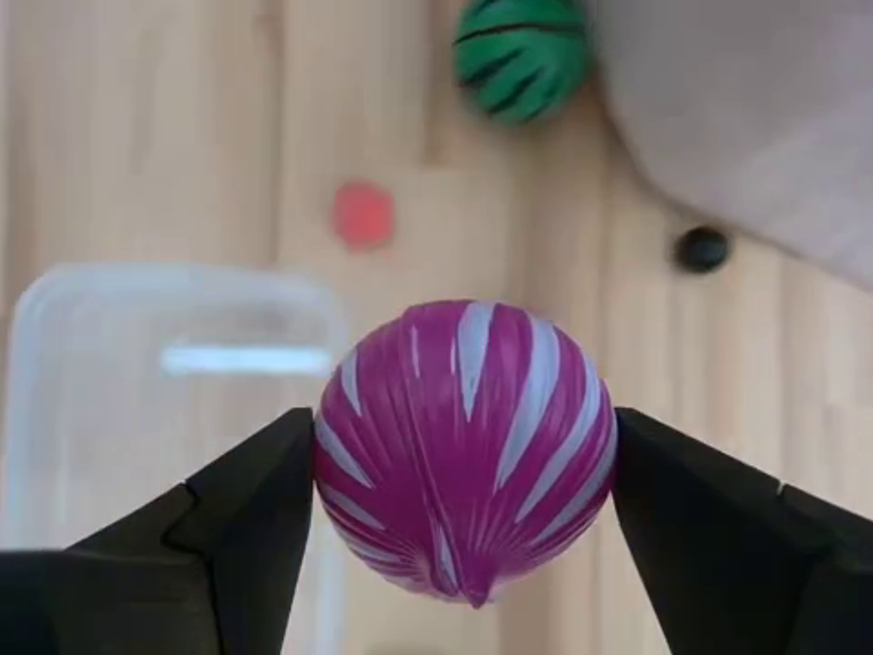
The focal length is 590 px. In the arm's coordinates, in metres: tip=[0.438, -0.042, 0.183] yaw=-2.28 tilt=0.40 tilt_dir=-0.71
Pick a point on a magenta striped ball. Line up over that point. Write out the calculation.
Magenta striped ball: at (464, 463)
Going straight down, the gripper lands at: (478, 432)
Gap right in the picture: about -0.004 m
Gap up in the picture: about -0.001 m
Picture right, in the arm's axes = (cos(yaw), sin(yaw)) = (cos(-2.28), sin(-2.28)) = (-0.651, -0.759)
Picture up, in the arm's axes = (-sin(yaw), cos(yaw)) = (0.759, -0.651)
Move = gap right * picture right + gap up * picture up = -0.004 * (-0.651, -0.759) + (-0.001) * (0.759, -0.651) = (0.002, 0.004) m
Goal = tip + move = (0.438, -0.042) + (0.002, 0.004) = (0.440, -0.038) m
Distance to move = sqrt(0.002^2 + 0.004^2) = 0.004 m
Lined up before moving (within 0.02 m)? 0.004 < 0.02, so yes
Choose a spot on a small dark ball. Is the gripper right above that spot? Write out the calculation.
Small dark ball: at (702, 244)
Going straight down, the gripper lands at: (478, 432)
Gap right in the picture: about 0.125 m
Gap up in the picture: about 0.069 m
Picture right, in the arm's axes = (cos(yaw), sin(yaw)) = (cos(-2.28), sin(-2.28)) = (-0.651, -0.759)
Picture up, in the arm's axes = (-sin(yaw), cos(yaw)) = (0.759, -0.651)
Move = gap right * picture right + gap up * picture up = 0.125 * (-0.651, -0.759) + 0.069 * (0.759, -0.651) = (-0.029, -0.140) m
Goal = tip + move = (0.438, -0.042) + (-0.029, -0.140) = (0.409, -0.182) m
Distance to move = sqrt((-0.029)^2 + (-0.140)^2) = 0.143 m
Lined up (within 0.02 m)? 0.143 >= 0.02, so no
